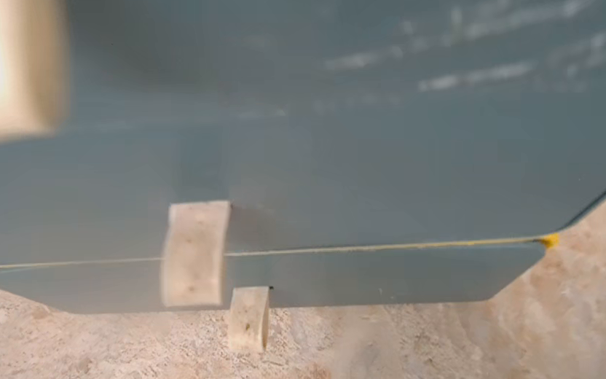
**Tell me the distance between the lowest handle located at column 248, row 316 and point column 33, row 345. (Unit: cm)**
12.4 centimeters.

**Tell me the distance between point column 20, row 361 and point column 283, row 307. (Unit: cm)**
12.7 centimeters.

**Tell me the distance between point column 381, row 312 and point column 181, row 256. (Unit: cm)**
13.6 centimeters.

